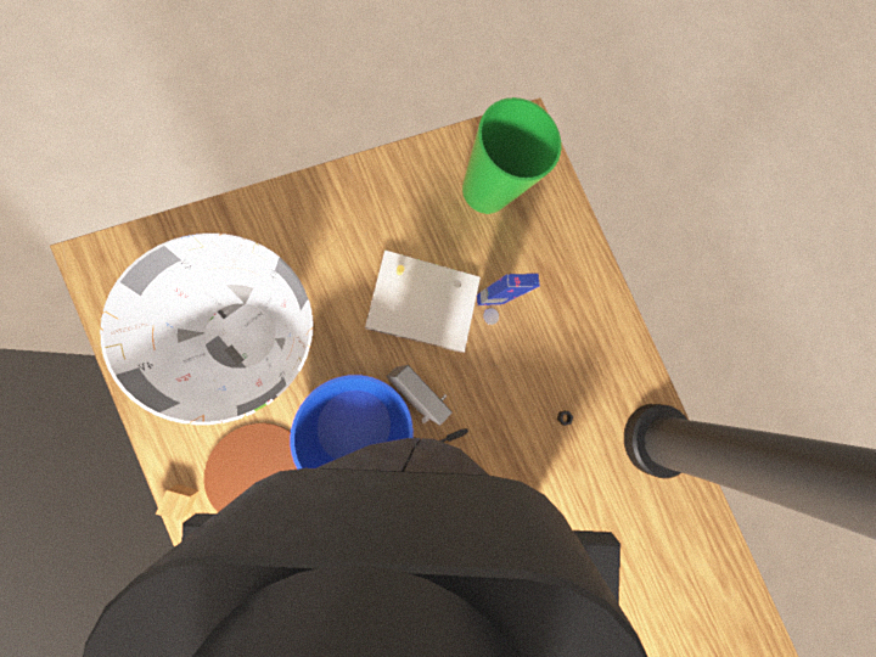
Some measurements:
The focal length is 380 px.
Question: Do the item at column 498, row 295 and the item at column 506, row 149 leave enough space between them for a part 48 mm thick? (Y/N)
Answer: Y

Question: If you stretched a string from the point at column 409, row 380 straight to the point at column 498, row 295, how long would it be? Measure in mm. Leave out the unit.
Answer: 145

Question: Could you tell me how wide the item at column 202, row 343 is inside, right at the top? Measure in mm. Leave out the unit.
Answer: 160

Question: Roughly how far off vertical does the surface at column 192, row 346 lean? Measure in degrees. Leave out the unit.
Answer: 32

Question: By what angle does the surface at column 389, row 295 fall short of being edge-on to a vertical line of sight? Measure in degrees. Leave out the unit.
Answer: 90

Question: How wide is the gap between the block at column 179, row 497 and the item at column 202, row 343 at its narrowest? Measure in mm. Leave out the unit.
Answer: 96

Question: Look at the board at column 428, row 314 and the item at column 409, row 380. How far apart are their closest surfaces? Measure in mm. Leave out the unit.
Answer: 35

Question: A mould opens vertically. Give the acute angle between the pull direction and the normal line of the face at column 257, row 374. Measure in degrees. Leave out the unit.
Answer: 58

